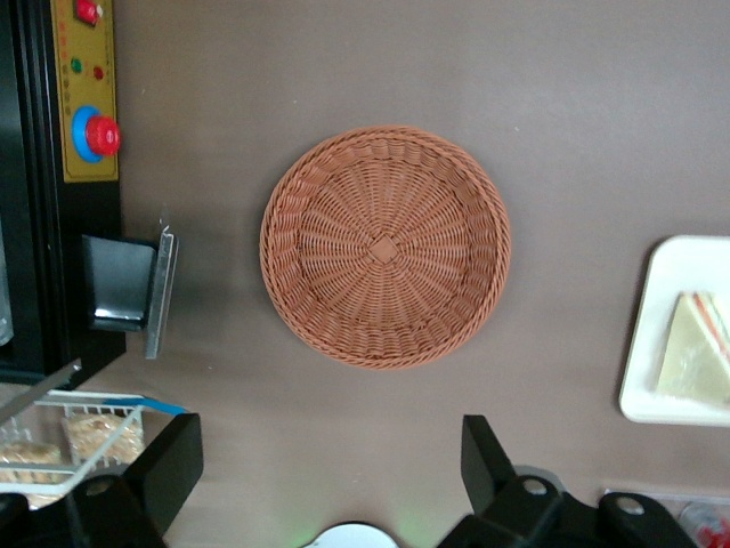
Input: Is the distance from the camera to the point at 56,394 smaller than the distance from the camera to the point at 648,153?
Output: no
Input: What's the distance to the point at 192,320 from the camera position? Report lengths in millimetres.
Output: 609
Input: Measure the straight-line distance from the point at 56,394 to the point at 168,88. Report lengths in millimetres.
Output: 459
Input: how far away is the point at 464,182 from the point at 300,214
Report lengths in millimetres.
Output: 199
Input: Let me check the distance from the point at 192,320 to the point at 648,153. Report lengths in millimetres.
Output: 623
Input: How far into the scene is the point at 300,214, counting from the camera? Report lengths in millimetres.
Output: 543
Input: Depth reading at the point at 358,327? Report lengths in millimetres.
Output: 584
